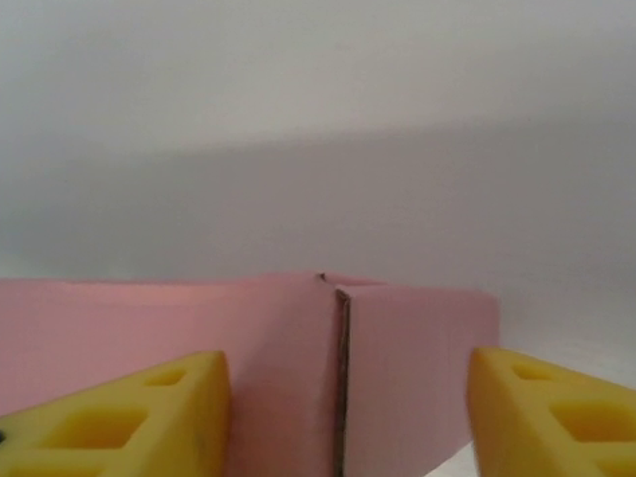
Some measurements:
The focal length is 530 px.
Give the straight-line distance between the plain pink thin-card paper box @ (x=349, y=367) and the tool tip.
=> I estimate 0.007 meters.
